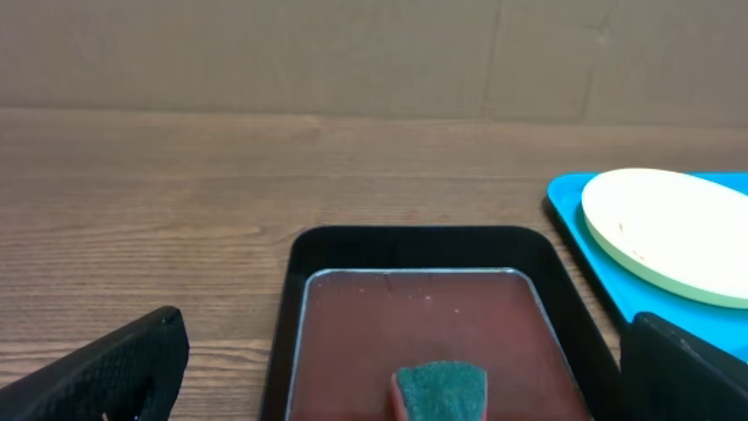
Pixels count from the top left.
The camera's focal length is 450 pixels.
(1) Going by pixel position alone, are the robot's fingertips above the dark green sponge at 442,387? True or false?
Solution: True.
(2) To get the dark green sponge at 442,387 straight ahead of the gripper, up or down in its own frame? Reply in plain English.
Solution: In the gripper's own frame, pointing straight at the dark green sponge at 442,387 requires the gripper to move down.
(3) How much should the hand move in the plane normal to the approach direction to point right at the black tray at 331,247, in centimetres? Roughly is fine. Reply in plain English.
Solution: Aligning the claw with the black tray at 331,247 in the gripper's frame takes 6 centimetres to the left and 13 centimetres down.
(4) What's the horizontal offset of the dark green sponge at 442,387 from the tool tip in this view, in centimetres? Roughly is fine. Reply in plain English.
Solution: In the left-right direction, the dark green sponge at 442,387 is displaced from the claw by 2 centimetres to the right.
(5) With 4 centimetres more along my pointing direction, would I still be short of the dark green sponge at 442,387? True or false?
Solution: true
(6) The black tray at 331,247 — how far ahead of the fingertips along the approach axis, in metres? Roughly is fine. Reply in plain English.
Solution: Moving straight along its axis, the tool tip reaches the level of the black tray at 331,247 after 0.21 metres.
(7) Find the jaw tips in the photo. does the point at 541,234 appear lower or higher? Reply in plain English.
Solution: In the photo, the point at 541,234 appears higher than the jaw tips.
